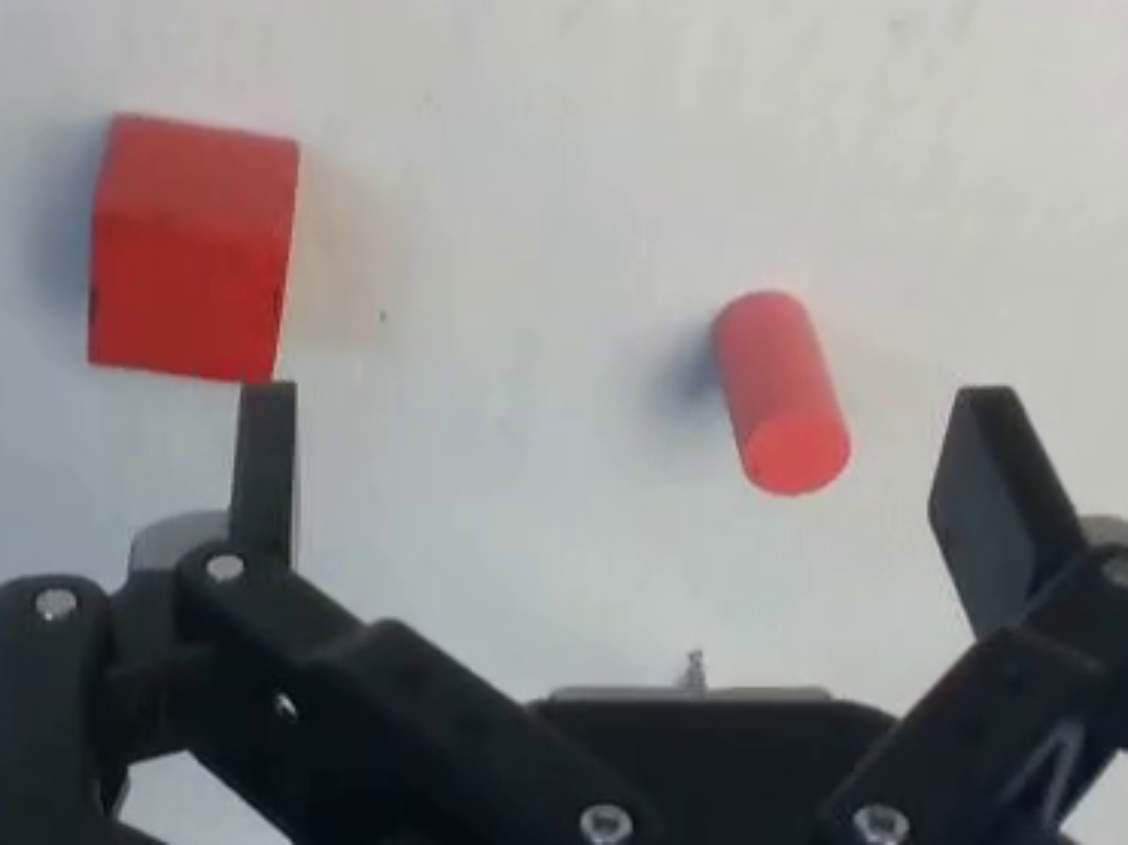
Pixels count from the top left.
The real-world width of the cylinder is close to 0.029 m.
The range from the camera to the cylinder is 0.496 m.
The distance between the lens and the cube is 0.465 m.
